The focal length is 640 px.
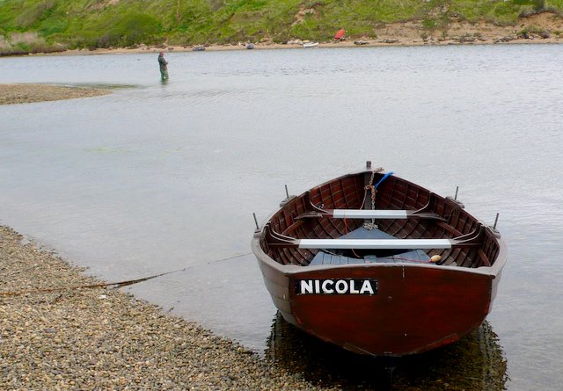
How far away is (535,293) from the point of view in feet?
35.0

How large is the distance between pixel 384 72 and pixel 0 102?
1253 inches

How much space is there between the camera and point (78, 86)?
5322 centimetres

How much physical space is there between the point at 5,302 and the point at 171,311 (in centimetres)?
248

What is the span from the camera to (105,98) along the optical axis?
1719 inches

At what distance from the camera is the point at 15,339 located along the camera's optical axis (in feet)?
26.3

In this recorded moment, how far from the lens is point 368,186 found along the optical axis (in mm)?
12117

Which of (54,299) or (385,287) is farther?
(54,299)

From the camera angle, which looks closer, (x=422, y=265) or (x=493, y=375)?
(x=422, y=265)

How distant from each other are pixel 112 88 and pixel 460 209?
45.4 meters

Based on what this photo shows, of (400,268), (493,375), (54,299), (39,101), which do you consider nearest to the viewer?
(400,268)

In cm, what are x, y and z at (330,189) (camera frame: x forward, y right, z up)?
(1203, 92, 12)

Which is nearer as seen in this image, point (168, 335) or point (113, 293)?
point (168, 335)

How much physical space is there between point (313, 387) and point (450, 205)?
166 inches

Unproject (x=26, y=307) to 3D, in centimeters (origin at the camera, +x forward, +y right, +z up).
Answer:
(936, -374, -165)

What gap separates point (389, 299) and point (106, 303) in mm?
5069

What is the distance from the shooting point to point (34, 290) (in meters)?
10.4

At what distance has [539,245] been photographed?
12.8m

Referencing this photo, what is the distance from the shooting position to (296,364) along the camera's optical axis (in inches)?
328

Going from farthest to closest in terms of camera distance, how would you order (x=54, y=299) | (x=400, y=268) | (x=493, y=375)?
(x=54, y=299) > (x=493, y=375) > (x=400, y=268)

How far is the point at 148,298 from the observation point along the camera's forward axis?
1066 centimetres

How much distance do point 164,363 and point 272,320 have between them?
2280mm

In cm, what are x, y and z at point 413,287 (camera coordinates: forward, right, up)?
(693, 144, -100)
